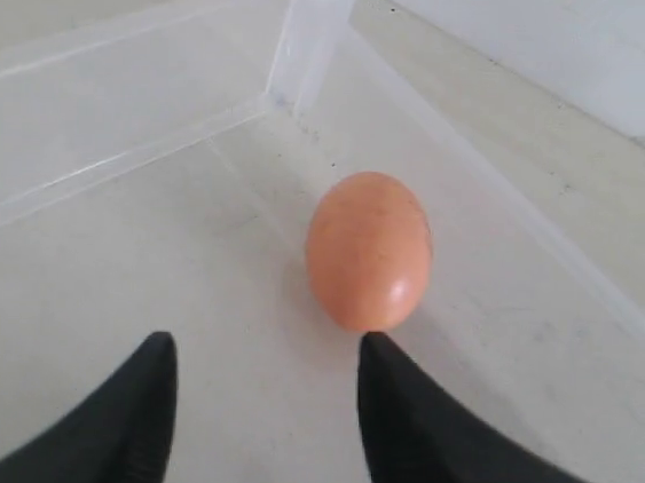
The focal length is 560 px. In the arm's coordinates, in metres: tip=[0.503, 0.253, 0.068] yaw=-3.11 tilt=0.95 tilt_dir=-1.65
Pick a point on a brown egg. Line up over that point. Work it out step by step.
Brown egg: pixel (368, 240)
Spot straight below the gripper: (234, 446)
Error right in the picture ≈ 0.034 m
Error up in the picture ≈ 0.052 m
Picture right, in the arm's axes = (cos(yaw), sin(yaw)) = (cos(-3.11), sin(-3.11)) = (-1.000, -0.032)
Picture up, in the arm's axes = (-sin(yaw), cos(yaw)) = (0.032, -1.000)
Move = error right × picture right + error up × picture up = 0.034 × (-1.000, -0.032) + 0.052 × (0.032, -1.000) = (-0.032, -0.053) m
Goal = tip + move = (0.503, 0.253) + (-0.032, -0.053) = (0.471, 0.200) m
Distance to move = √((-0.032)² + (-0.053)²) = 0.062 m
Already lined up (within 0.02 m)? 0.062 ≥ 0.02, so no
